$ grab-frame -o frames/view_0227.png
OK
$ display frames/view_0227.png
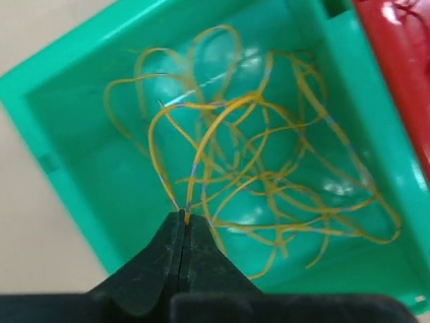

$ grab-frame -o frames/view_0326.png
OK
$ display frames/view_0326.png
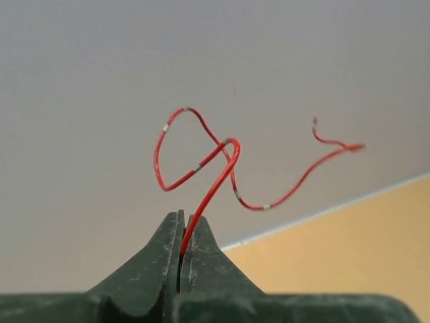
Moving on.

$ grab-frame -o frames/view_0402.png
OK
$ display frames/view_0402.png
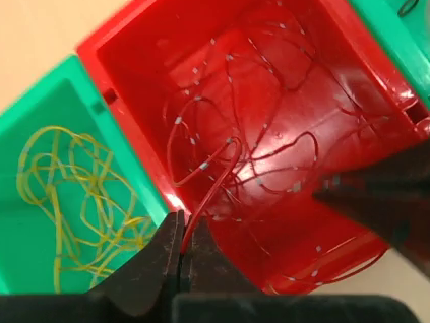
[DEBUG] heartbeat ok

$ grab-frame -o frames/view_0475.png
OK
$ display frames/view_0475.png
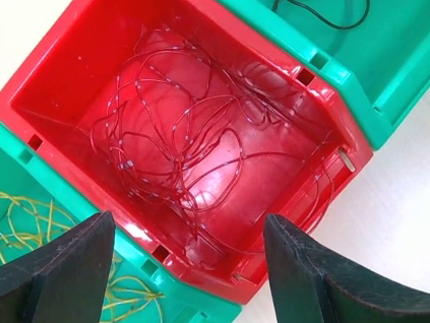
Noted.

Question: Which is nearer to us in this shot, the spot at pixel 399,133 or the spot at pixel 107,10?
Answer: spot at pixel 107,10

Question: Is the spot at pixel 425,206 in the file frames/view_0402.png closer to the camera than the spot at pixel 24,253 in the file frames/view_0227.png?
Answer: yes

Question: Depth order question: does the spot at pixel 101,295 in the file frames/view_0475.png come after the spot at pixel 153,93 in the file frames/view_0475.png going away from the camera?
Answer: no

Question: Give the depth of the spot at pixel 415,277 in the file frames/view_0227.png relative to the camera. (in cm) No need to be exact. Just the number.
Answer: 17

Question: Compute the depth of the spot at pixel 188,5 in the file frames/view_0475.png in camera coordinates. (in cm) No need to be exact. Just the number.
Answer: 21

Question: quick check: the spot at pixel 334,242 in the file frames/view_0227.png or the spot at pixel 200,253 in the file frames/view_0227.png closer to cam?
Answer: spot at pixel 200,253 in the file frames/view_0227.png

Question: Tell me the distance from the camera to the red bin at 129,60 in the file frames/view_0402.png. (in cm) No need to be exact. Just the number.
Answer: 23

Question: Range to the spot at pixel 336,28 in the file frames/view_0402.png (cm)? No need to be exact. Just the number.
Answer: 18

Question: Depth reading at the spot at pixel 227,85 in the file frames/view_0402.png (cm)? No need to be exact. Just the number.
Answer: 26

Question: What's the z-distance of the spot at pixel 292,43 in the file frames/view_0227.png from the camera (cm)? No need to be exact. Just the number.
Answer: 20

